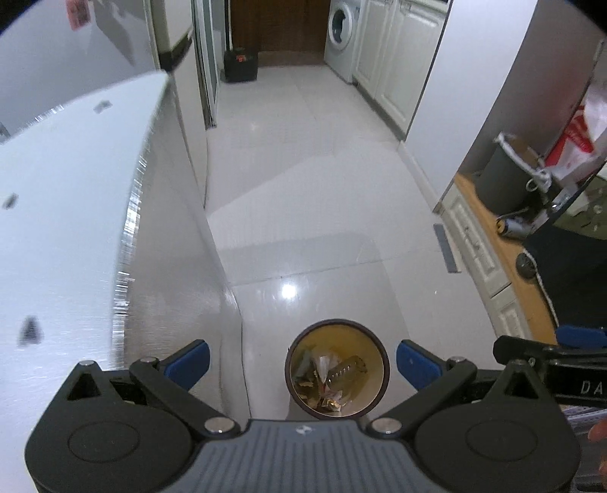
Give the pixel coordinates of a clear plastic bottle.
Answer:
[347, 372]

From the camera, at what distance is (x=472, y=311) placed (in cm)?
100.3

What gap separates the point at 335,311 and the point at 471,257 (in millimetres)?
641

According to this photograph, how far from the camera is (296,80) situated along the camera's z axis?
1815 mm

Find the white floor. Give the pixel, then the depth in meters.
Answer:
[304, 190], 1.221 meters

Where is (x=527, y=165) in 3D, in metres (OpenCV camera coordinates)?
(0.769, -0.383, 0.684)

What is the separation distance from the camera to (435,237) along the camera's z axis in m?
1.160

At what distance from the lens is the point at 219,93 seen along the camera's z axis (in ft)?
5.430

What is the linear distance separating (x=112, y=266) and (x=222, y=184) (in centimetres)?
115.3

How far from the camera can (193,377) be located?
117mm

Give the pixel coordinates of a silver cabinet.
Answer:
[163,273]

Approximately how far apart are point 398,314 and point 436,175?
695 mm

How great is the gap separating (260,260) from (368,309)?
0.429m

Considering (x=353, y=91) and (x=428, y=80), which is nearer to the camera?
(x=428, y=80)

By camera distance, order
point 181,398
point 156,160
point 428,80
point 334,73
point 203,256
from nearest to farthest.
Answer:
point 181,398
point 156,160
point 203,256
point 428,80
point 334,73

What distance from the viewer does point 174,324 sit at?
237 millimetres

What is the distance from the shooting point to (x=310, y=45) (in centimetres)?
206.9

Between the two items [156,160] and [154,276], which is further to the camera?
[156,160]

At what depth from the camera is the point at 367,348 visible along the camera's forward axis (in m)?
0.696

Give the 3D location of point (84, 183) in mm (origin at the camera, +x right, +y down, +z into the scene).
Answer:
(-208, -90, 199)
